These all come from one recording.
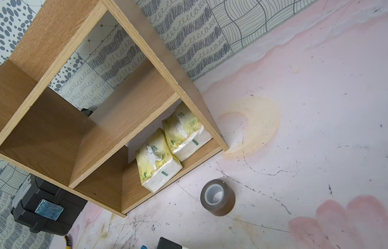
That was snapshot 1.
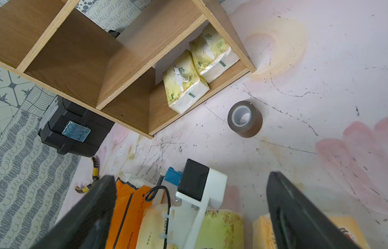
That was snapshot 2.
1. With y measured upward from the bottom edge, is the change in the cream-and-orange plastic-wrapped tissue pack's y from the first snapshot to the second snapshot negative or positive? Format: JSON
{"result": "positive"}
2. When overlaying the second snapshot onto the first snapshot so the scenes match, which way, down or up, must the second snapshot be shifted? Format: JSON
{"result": "down"}
